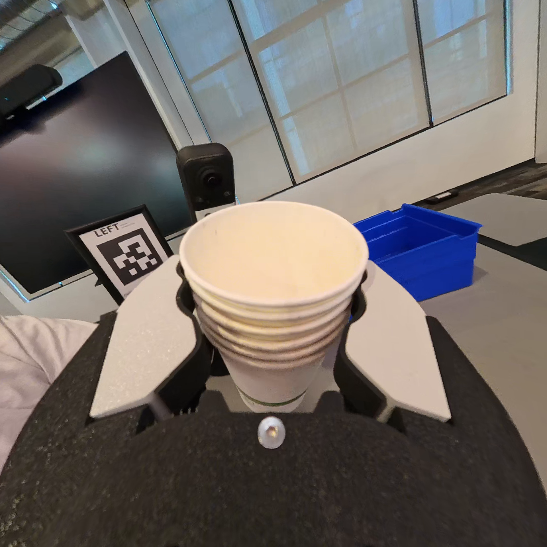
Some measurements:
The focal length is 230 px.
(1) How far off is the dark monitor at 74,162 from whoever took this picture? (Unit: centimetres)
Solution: around 149.0 cm
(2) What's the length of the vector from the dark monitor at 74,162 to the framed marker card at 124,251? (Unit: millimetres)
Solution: around 1249 mm
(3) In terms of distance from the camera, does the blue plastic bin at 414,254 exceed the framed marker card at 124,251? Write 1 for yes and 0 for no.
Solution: 0
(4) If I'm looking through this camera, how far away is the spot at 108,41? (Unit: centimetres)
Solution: around 210.3 cm
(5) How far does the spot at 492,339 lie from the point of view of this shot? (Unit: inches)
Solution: around 11.0 in
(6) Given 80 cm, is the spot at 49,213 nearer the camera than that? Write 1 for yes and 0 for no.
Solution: 0
